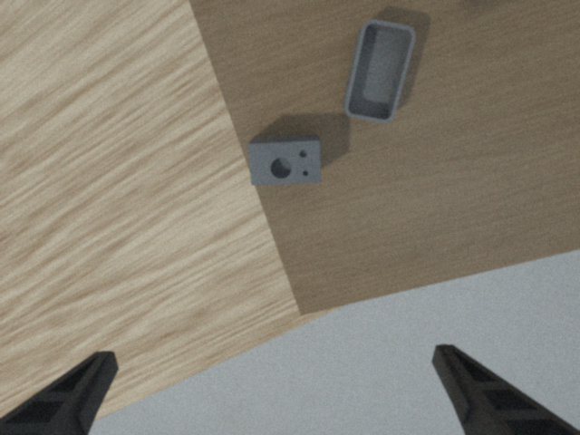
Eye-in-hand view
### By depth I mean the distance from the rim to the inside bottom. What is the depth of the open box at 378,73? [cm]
2.3cm

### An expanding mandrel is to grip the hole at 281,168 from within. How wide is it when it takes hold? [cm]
1.8cm

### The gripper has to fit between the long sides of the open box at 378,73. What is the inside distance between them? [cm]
3.8cm

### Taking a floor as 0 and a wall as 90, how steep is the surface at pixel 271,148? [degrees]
1 deg

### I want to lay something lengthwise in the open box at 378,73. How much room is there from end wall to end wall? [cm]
7.0cm

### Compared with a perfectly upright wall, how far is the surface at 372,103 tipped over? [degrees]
90 deg

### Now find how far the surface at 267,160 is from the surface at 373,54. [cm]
13.2cm

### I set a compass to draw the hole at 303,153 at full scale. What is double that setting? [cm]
0.7cm

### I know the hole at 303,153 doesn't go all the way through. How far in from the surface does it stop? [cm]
0.5cm

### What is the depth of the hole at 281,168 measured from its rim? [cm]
1.2cm

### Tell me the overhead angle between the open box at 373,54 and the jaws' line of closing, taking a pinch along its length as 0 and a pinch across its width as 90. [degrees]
81 deg

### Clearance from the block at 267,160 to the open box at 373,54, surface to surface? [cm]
3.1cm

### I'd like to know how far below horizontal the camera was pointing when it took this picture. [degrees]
69 deg

